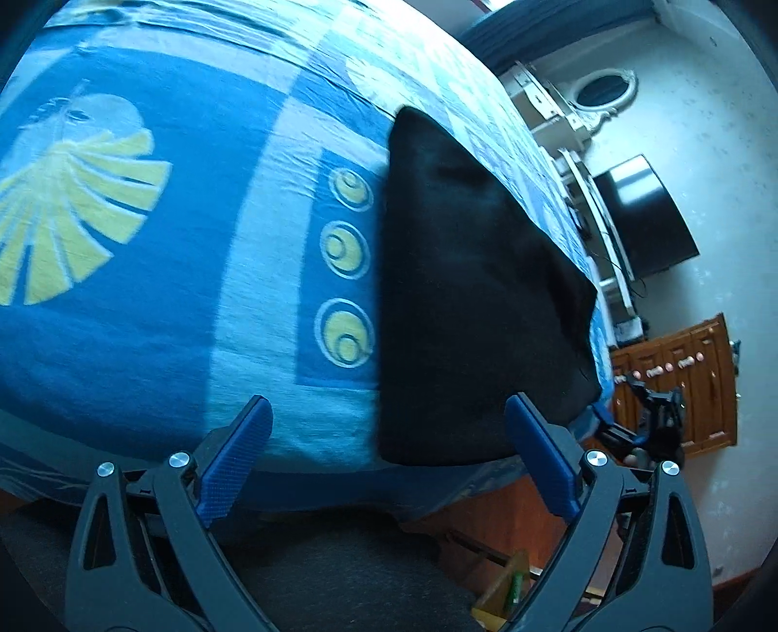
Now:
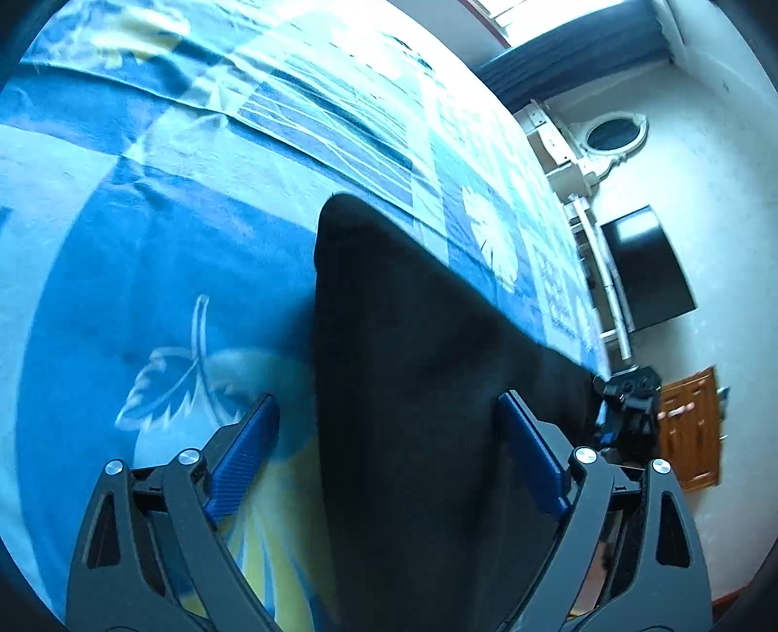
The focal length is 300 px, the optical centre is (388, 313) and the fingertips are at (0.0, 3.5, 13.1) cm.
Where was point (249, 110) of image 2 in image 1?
[153, 18]
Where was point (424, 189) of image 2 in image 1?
[291, 45]
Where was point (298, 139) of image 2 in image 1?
[181, 25]
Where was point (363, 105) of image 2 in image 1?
[255, 11]
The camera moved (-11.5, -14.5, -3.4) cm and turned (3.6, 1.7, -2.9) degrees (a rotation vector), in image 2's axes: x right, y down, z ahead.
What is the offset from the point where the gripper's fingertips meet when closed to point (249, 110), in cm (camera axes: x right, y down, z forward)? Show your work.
Match in image 1: (153, 18)
Lens distortion: too large to triangulate
Depth by eye: about 13.5 cm
Right of the camera: about -8.4 cm
Down from the camera: about -12.2 cm
From the fingertips = (right, down, depth) - fingertips = (-8.4, -12.2, 13.5) - (0.0, 3.5, 13.1) = (-8.4, -15.7, 0.4) cm
Would closing now pinch that exact spot? no
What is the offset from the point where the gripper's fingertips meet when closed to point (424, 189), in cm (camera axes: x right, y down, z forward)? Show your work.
Match in image 1: (291, 45)
Lens distortion: too large to triangulate
Depth by eye: about 23.8 cm
Right of the camera: about 3.0 cm
Down from the camera: about -10.6 cm
From the fingertips = (right, down, depth) - fingertips = (3.0, -10.6, 23.8) - (0.0, 3.5, 13.1) = (3.0, -14.1, 10.7) cm
Would closing now pinch that exact spot? no
